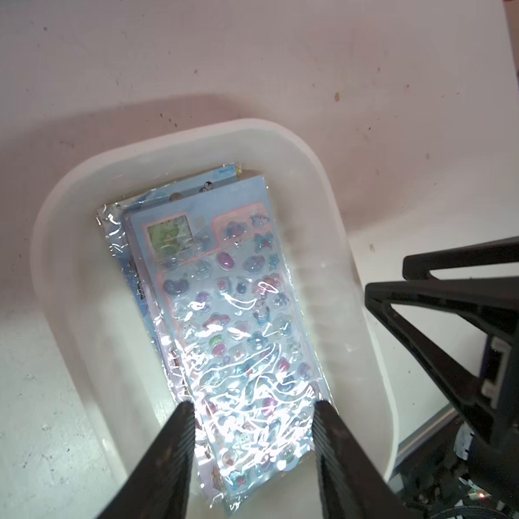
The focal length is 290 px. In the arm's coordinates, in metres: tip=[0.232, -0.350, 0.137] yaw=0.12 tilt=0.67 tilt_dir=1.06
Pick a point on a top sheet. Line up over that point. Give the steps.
Top sheet: at (230, 315)
Going straight down, the gripper lands at: (181, 343)
Gap right in the picture ≈ 0.034 m
Gap up in the picture ≈ 0.016 m
Picture right, in the arm's axes = (cos(yaw), sin(yaw)) = (cos(0.12), sin(0.12)) = (0.993, 0.120)
Picture up, in the arm's axes = (-sin(yaw), cos(yaw)) = (-0.120, 0.993)
Move = gap right · picture right + gap up · picture up = 0.034 · (0.993, 0.120) + 0.016 · (-0.120, 0.993) = (0.032, 0.020) m
Goal = tip + move = (0.232, -0.350) + (0.032, 0.020) = (0.264, -0.330) m
Distance to move = √(0.032² + 0.020²) = 0.038 m
Lined up to begin with (within 0.02 m)? 0.038 ≥ 0.02, so no
